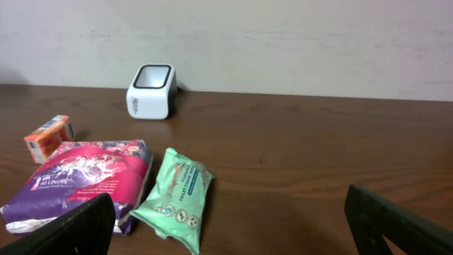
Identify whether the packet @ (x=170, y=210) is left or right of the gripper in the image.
left
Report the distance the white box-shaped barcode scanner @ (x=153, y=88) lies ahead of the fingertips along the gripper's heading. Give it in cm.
38.3 cm
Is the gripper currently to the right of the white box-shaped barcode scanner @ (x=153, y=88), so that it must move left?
yes
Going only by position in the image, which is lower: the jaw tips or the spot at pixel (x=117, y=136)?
the jaw tips
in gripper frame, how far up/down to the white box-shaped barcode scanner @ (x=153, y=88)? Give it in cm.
down by 5.1 cm
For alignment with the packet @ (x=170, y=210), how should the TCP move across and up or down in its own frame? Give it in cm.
left by 5.7 cm / down by 11.0 cm
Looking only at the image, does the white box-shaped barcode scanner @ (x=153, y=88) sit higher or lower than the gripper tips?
higher
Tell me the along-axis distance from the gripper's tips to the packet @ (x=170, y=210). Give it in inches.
4.4 in
